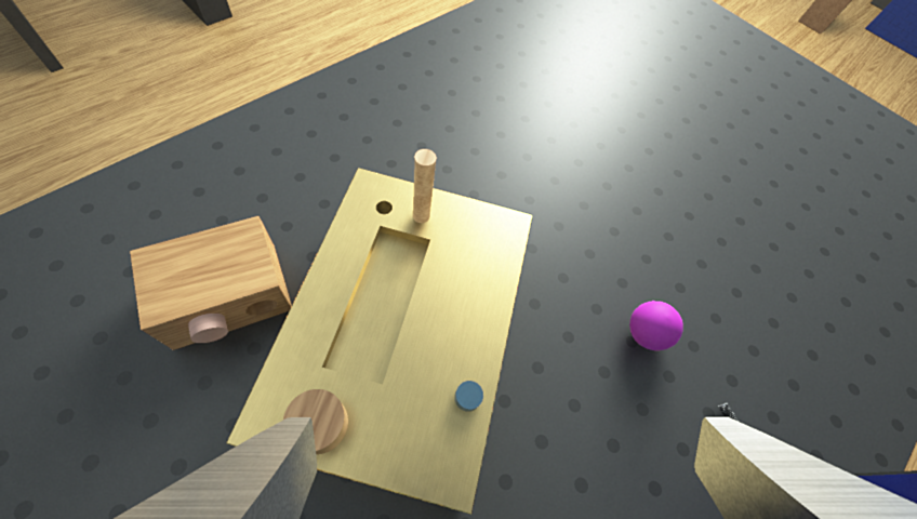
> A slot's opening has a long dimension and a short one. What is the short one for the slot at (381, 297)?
40 mm
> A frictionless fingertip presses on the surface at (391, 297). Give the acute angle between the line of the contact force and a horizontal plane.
90°
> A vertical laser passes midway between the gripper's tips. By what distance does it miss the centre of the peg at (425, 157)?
182 mm
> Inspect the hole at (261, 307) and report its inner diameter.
22 mm
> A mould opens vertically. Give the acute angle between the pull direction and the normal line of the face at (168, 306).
0°
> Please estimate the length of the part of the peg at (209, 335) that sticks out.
11 mm
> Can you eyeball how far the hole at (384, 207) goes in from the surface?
11 mm
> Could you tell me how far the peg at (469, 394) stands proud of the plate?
9 mm
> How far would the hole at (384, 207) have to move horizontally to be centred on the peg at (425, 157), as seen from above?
30 mm
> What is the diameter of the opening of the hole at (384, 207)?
13 mm
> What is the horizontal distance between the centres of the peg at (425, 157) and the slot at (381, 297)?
75 mm
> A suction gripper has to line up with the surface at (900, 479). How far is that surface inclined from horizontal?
90°
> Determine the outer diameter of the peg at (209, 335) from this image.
23 mm
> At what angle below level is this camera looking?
61°
